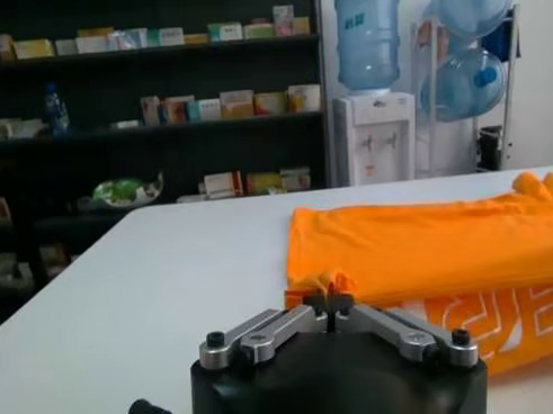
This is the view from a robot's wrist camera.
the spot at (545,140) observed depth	1.93m
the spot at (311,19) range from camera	1.72m
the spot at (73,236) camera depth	2.09m
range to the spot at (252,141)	1.90m
